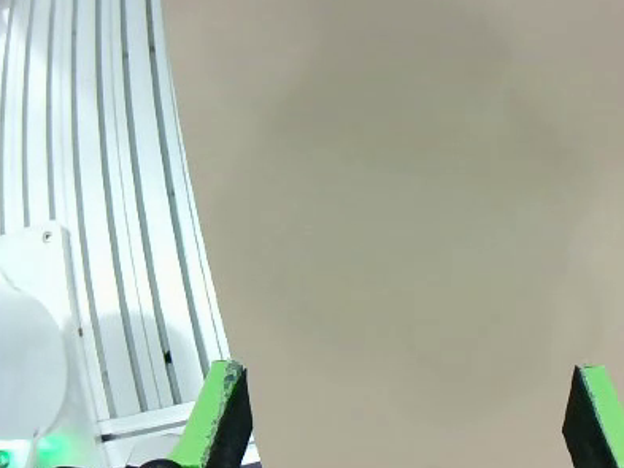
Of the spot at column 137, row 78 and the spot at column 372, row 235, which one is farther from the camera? spot at column 137, row 78
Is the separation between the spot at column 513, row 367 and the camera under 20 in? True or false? true
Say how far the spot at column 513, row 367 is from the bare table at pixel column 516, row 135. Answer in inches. 5.9
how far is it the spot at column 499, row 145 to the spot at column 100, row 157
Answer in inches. 14.6
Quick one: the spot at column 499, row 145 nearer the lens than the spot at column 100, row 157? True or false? true
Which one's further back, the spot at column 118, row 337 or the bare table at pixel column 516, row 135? spot at column 118, row 337
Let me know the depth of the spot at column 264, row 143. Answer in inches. 14.2
